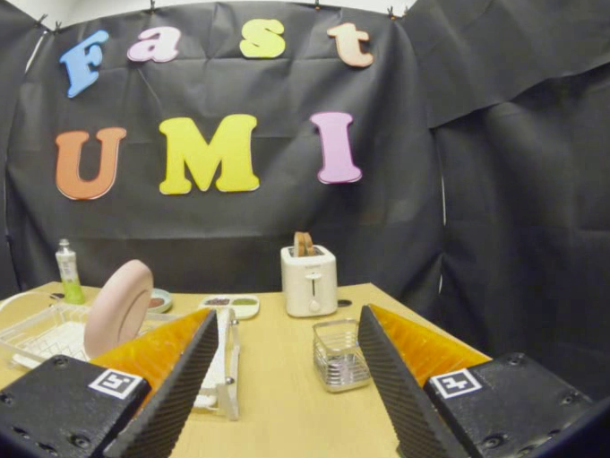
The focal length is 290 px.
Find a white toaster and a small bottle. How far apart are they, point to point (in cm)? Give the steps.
White toaster: at (305, 271), depth ≈ 62.8 cm
Small bottle: at (66, 257), depth ≈ 59.0 cm
Offset across the image ≈ 64.6 cm
Depth offset = 62.8 − 59.0 = 3.8 cm
Distance = √(offset across the image² + depth offset²) = √(64.6² + 3.8²) = 64.7 cm
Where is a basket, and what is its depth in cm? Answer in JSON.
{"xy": [341, 367], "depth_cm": 31.9}
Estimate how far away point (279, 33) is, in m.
1.042
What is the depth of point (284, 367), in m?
0.389
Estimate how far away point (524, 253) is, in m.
0.611
